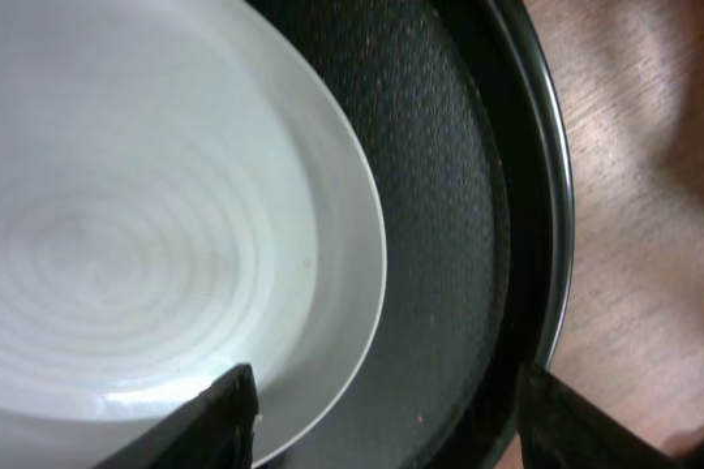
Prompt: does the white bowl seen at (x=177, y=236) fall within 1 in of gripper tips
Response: nope

